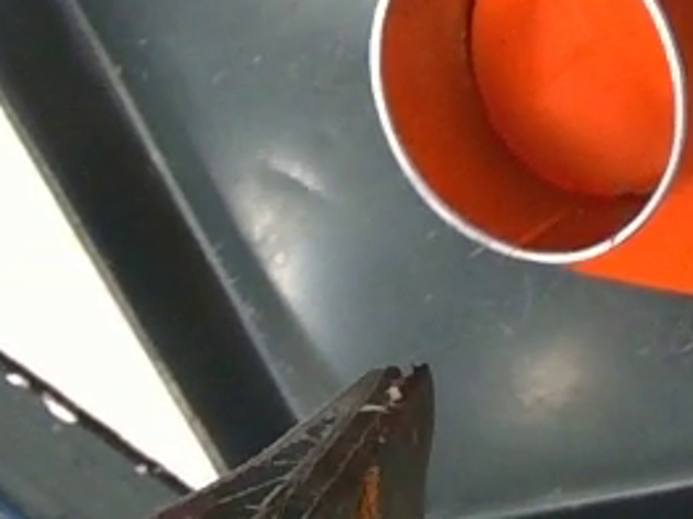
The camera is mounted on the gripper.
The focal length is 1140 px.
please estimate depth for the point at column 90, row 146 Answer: 338 millimeters
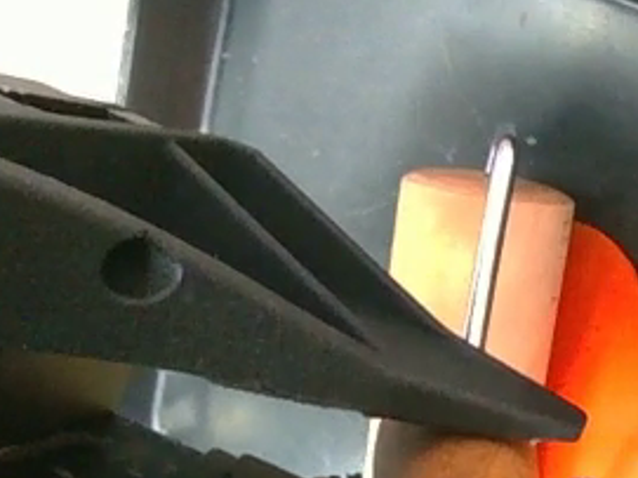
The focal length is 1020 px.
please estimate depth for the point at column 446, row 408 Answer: 148 millimeters
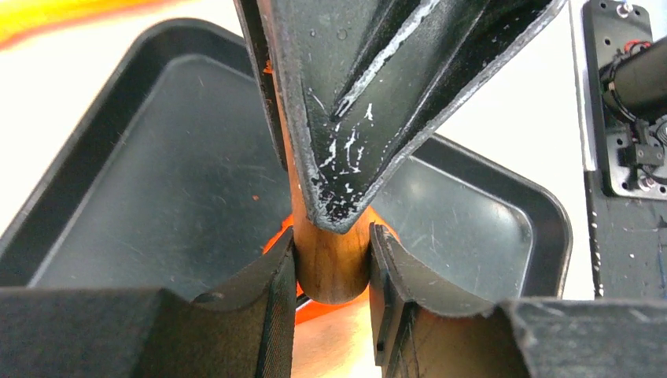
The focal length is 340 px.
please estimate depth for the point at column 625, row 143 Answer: 304 millimeters
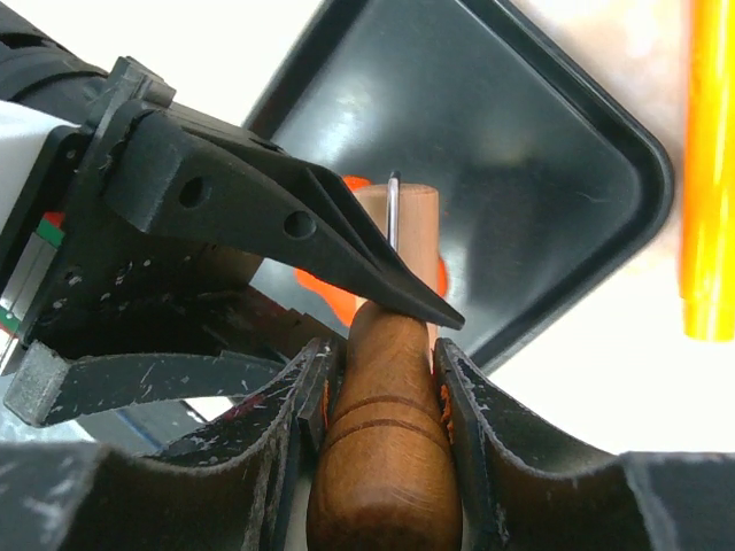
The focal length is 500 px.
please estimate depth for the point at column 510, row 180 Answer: 298 millimeters
